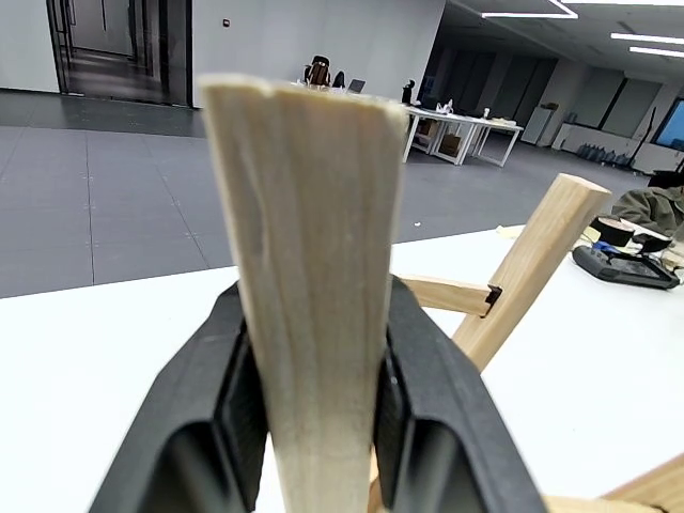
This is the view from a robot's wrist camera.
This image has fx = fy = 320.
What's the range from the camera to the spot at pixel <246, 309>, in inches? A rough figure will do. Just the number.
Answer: 2
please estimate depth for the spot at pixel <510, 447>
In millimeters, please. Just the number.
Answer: 48
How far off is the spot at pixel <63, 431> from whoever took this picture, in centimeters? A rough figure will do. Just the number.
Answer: 25
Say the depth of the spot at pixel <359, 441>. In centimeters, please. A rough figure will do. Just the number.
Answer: 7
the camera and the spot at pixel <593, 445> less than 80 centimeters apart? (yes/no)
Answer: yes
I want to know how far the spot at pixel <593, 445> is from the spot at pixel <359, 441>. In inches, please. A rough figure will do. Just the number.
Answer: 15
